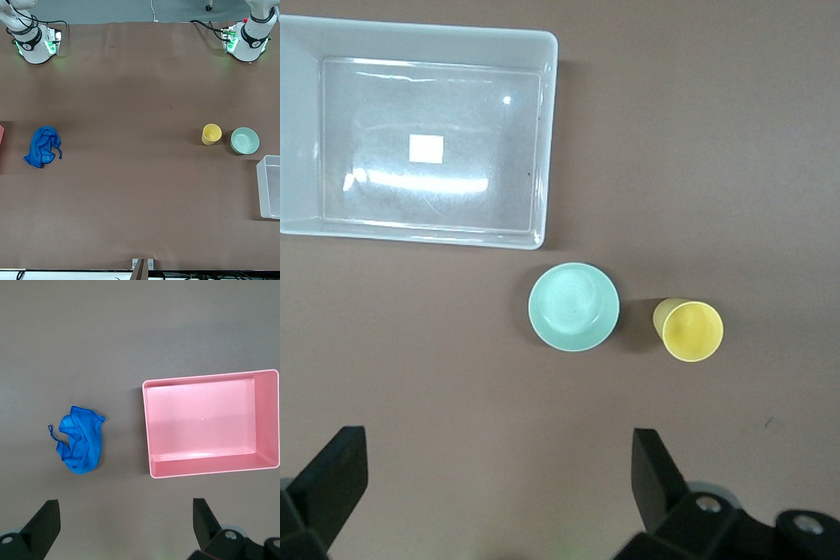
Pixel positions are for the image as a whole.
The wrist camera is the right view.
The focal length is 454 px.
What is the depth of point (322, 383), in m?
0.66
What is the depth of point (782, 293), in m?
0.64
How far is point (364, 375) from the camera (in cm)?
66.0
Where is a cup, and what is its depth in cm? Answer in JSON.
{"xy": [688, 332], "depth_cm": 62.9}
